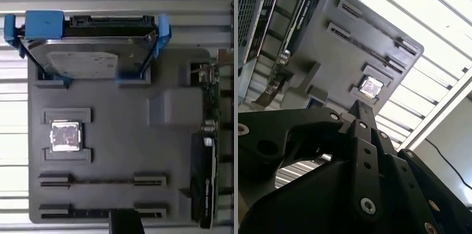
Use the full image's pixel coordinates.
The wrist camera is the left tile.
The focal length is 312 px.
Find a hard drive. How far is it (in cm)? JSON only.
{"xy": [90, 58], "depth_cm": 26.8}
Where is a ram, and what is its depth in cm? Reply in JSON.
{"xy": [102, 180], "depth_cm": 36.4}
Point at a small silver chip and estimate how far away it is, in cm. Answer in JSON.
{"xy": [65, 135], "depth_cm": 35.4}
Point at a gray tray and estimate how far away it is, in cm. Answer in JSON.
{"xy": [110, 113], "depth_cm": 36.6}
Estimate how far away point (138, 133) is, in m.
0.366
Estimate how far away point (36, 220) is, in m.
0.367
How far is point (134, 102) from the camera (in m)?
0.366
